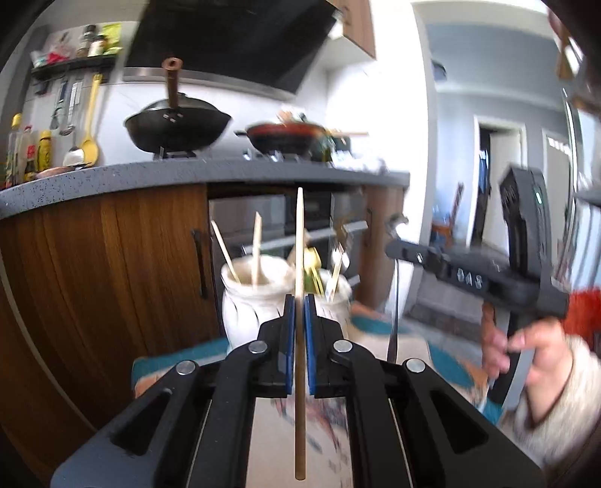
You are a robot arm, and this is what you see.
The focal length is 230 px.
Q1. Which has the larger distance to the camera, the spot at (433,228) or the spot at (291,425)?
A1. The spot at (433,228), I'd say.

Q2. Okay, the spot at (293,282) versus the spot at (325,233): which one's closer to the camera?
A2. The spot at (293,282) is in front.

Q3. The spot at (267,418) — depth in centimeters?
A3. Roughly 21.6 cm from the viewpoint.

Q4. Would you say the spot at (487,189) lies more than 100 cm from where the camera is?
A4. yes

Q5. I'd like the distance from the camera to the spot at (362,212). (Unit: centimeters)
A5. Approximately 86.2 cm.

